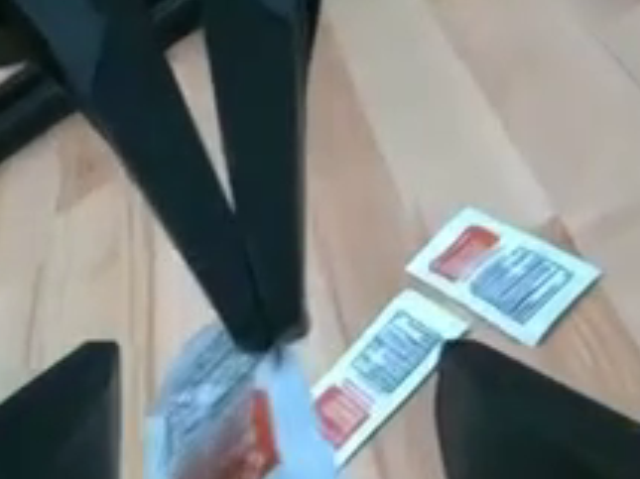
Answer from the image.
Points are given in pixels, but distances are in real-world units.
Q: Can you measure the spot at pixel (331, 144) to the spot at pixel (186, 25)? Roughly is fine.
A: The distance is about 20 centimeters.
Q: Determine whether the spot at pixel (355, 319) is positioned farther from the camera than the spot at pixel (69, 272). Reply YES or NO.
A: NO.
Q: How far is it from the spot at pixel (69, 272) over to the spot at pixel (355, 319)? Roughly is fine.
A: Around 18 centimeters.
